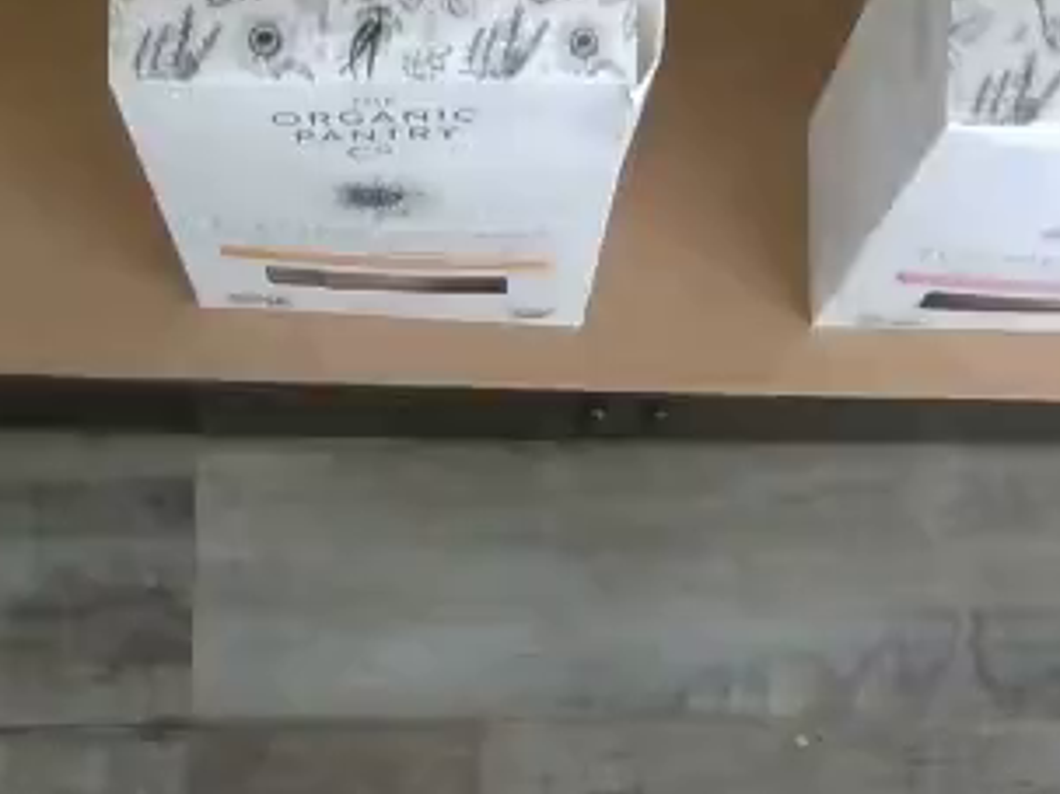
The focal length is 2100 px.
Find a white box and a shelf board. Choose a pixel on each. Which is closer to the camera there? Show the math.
White box: at (383, 33), depth ≈ 47.1 cm
Shelf board: at (12, 253), depth ≈ 65.4 cm
Depths: 47.1 < 65.4
Closer: white box
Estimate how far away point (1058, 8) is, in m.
0.472
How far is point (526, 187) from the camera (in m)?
0.531
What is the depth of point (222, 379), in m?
0.652
